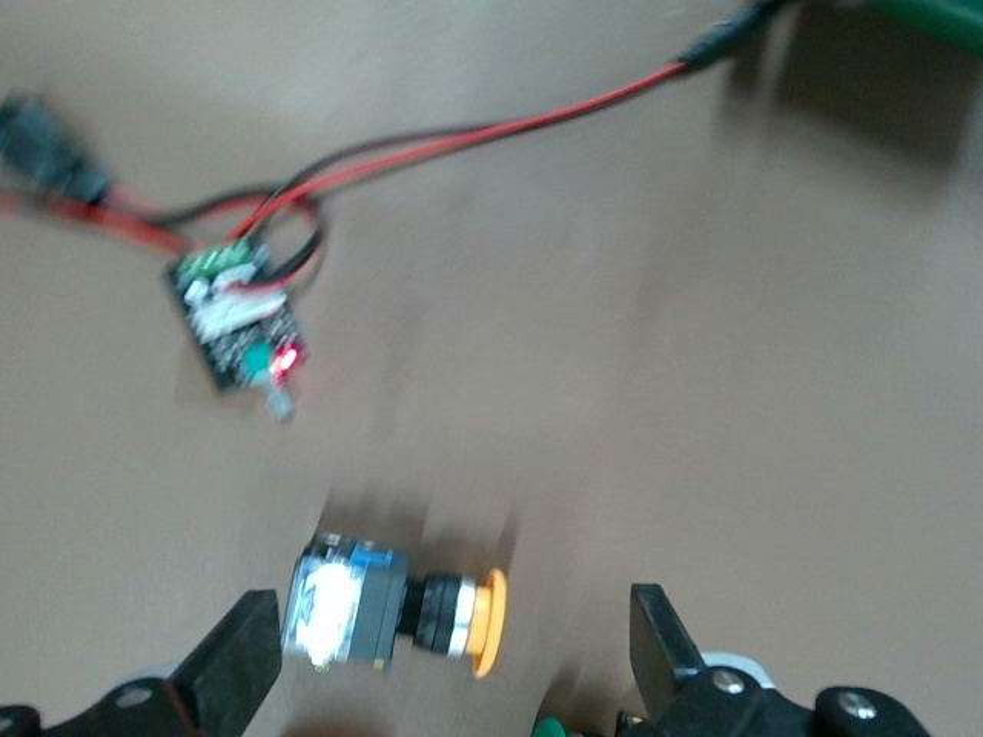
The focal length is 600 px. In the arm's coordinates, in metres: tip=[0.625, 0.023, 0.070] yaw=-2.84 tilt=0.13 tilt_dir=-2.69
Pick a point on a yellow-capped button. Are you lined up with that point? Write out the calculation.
Yellow-capped button: pixel (403, 610)
Going straight down, the gripper lands at: (447, 516)
Gap right in the image ~ -0.018 m
Gap up in the image ~ -0.027 m
Image right, in the arm's axes = (cos(yaw), sin(yaw)) = (cos(-2.84), sin(-2.84)) = (-0.955, -0.297)
Image up, in the arm's axes = (-sin(yaw), cos(yaw)) = (0.297, -0.955)
Move = gap right * image right + gap up * image up = -0.018 * (-0.955, -0.297) + (-0.027) * (0.297, -0.955) = (0.009, 0.031) m
Target = tip + move = (0.625, 0.023) + (0.009, 0.031) = (0.634, 0.054) m
Length of the move = sqrt(0.009**2 + 0.031**2) = 0.032 m
Lined up (within 0.02 m)? 0.032 >= 0.02, so no
